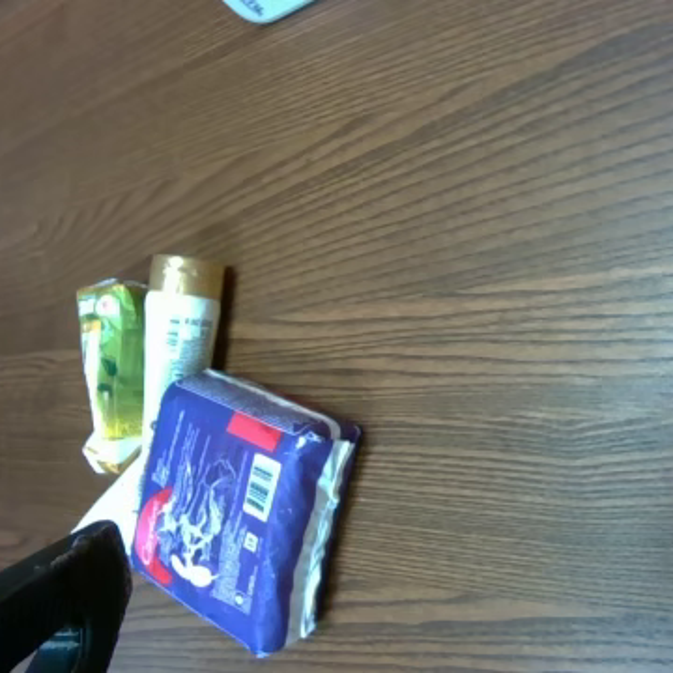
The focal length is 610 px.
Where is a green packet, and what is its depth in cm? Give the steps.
Position in the image: (109, 300)
Opposite edges: (112, 279), (112, 472)
Apparent size = 472 - 279 = 193 px
Physical size ≈ 13.4 cm
Distance from the camera = focal length · physical size / apparent size = 610 · 13.4 / 193 = 42.4 cm
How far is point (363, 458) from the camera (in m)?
0.36
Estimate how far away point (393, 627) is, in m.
0.34
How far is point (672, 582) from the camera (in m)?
0.27
